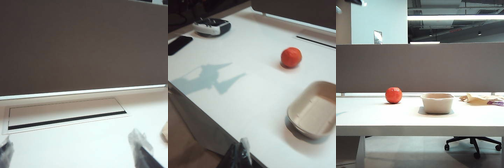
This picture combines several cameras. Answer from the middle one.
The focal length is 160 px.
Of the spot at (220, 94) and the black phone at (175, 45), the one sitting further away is the black phone at (175, 45).
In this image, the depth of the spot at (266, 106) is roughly 18.5in.
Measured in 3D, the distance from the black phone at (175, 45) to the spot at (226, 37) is 9.7in.
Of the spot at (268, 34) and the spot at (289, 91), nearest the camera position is the spot at (289, 91).
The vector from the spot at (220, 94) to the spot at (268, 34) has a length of 17.7in.
